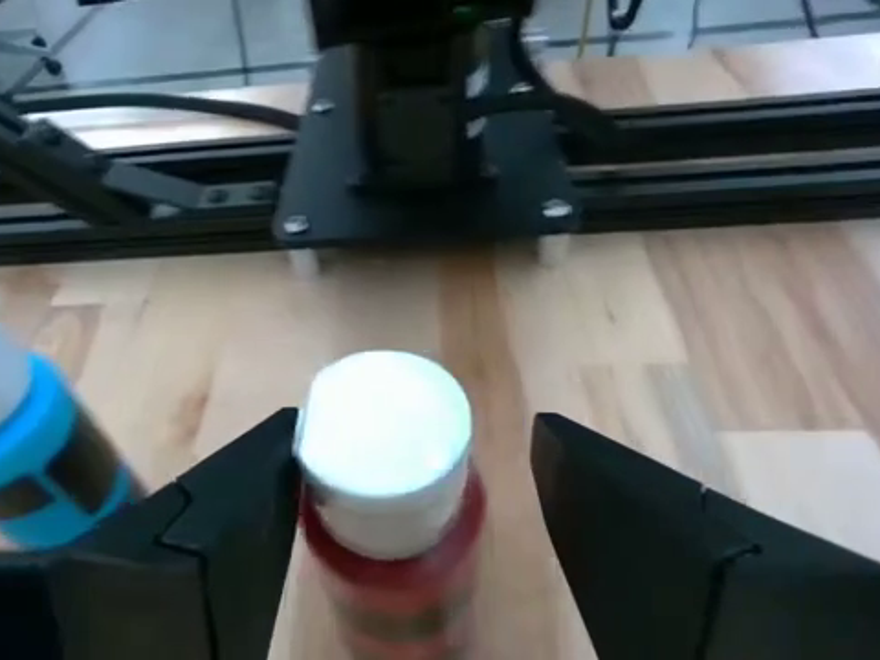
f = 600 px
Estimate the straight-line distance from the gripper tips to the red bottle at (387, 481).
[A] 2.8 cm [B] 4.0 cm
A
